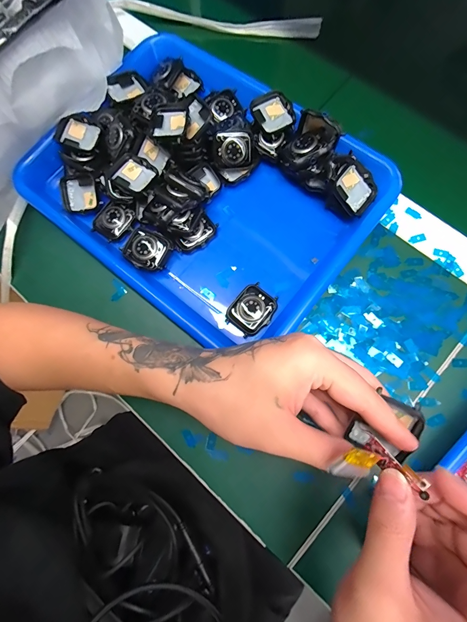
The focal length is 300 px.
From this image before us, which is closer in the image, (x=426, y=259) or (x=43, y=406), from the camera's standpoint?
(x=426, y=259)

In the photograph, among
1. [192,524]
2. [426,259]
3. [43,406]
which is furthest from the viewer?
[43,406]

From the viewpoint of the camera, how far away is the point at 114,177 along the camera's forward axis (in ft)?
1.003

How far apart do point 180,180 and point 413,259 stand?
24.0 cm

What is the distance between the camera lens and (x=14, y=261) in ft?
1.062

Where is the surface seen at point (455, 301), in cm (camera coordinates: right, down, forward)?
(21.0, -0.9, 28.7)

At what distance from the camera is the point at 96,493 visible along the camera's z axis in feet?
1.164

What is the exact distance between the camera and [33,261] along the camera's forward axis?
1.071 ft

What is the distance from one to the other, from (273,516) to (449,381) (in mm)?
197

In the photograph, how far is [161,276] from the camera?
0.310 metres

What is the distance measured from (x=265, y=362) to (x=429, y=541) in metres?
0.153

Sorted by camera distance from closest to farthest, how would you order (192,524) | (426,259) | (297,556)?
(297,556) → (426,259) → (192,524)

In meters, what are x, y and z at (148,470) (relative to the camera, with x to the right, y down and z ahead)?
(-0.107, 0.199, 0.380)

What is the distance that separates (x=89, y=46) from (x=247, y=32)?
0.193 metres

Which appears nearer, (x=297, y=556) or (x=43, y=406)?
(x=297, y=556)

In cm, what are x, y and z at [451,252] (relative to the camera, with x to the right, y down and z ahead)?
(21.4, -5.8, 29.9)

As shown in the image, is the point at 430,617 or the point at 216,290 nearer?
the point at 430,617

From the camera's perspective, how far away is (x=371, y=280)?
29.7 cm

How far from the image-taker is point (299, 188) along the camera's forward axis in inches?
12.54

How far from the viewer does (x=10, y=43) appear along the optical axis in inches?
9.86

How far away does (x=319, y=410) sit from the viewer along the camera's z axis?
0.216 metres

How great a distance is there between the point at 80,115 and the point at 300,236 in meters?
0.264

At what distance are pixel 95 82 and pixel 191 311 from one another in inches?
10.71
